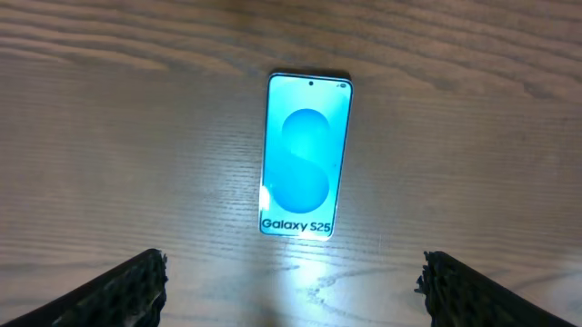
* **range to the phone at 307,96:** 0.239 meters
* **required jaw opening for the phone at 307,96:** 0.068 meters
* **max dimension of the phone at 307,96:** 0.146 meters
